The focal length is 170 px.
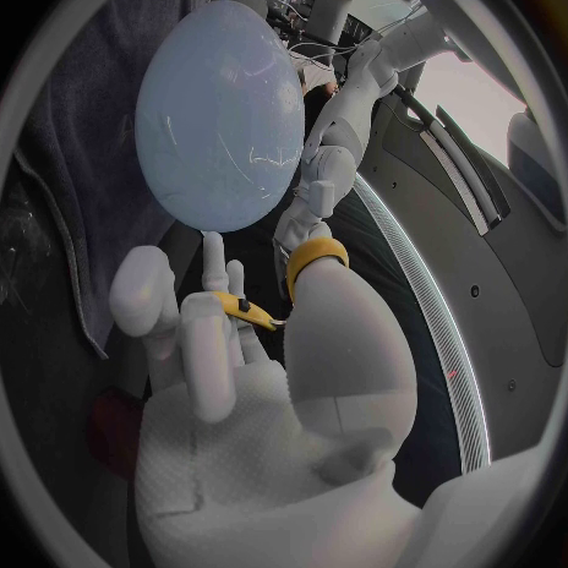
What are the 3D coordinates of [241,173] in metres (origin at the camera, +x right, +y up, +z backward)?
(-0.031, 0.066, -0.109)

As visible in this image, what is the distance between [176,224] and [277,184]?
0.763 feet

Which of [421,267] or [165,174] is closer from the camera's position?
[165,174]

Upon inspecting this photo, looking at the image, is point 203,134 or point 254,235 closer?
point 203,134

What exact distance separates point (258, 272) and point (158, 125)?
770 millimetres

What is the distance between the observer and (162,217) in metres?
0.201

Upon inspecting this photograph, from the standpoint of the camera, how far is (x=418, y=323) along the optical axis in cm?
109.3

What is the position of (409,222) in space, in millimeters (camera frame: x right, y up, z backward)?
(1314, 516, -1398)

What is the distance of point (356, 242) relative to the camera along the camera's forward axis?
1372 millimetres

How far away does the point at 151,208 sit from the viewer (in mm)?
170

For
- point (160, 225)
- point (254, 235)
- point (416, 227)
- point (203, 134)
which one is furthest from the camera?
point (416, 227)

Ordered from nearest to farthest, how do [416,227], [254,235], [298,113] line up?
[298,113]
[254,235]
[416,227]

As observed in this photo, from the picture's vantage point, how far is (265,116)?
0.292ft

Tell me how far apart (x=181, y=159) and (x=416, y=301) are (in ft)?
5.734

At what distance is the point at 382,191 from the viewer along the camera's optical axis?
1.782m

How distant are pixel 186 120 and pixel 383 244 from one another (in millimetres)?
1917

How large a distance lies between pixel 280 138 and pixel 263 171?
0.025 metres

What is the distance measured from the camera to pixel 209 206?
12.0 centimetres

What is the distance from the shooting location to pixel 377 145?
1.822m

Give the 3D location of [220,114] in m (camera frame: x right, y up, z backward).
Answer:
(-0.038, 0.084, -0.076)

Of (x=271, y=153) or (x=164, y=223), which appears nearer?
(x=271, y=153)

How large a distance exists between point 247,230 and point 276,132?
90.5cm

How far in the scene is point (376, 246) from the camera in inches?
58.77
